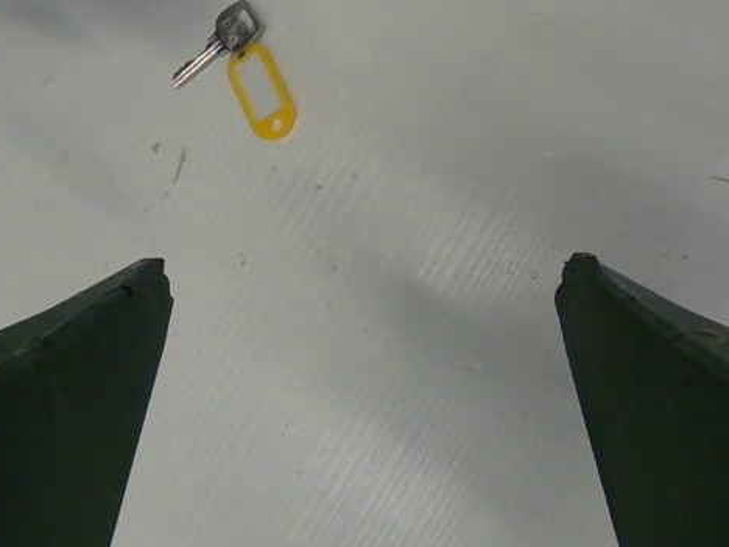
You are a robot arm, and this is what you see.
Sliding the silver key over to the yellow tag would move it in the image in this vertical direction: down.
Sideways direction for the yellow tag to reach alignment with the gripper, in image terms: right.
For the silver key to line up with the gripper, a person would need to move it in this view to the right.
